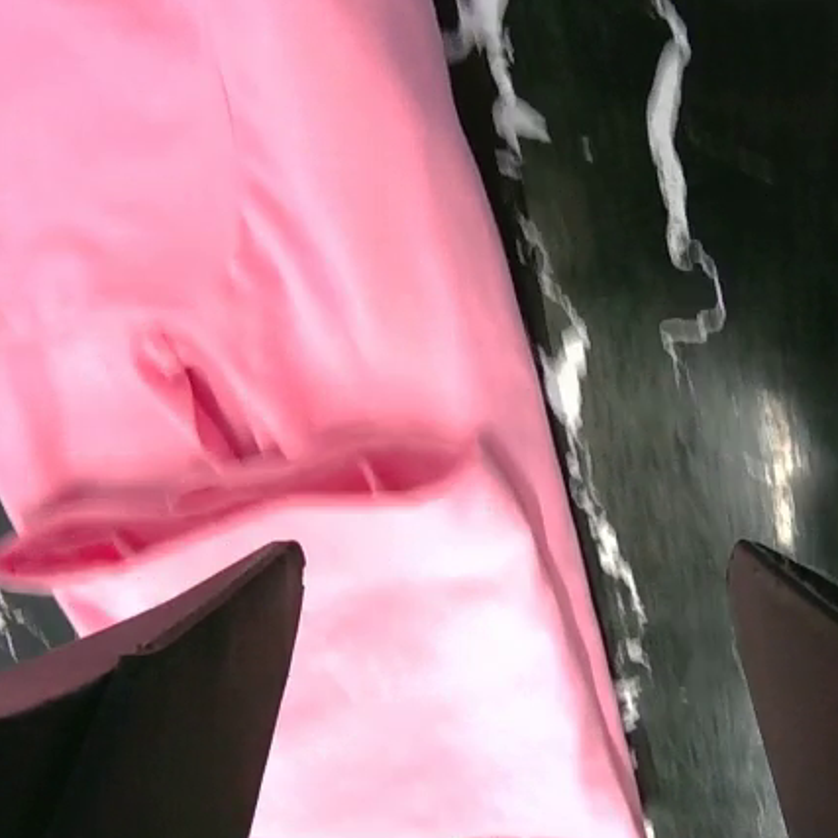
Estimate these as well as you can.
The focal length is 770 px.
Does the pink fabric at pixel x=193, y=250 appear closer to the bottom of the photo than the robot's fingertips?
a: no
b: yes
a: no
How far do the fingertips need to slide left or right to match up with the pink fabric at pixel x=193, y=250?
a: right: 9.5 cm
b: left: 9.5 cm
b: left: 9.5 cm
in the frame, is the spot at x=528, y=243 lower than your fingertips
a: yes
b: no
b: no
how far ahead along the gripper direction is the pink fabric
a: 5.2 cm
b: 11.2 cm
b: 11.2 cm
